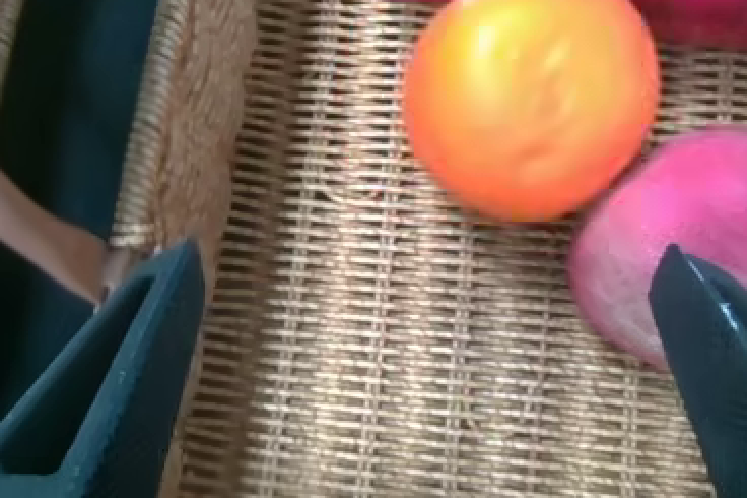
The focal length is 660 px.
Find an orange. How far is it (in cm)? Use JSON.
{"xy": [532, 78], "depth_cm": 17.6}
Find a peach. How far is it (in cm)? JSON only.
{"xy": [727, 196], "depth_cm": 17.0}
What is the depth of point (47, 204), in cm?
25.3
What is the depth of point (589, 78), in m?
0.18
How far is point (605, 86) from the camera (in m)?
0.18
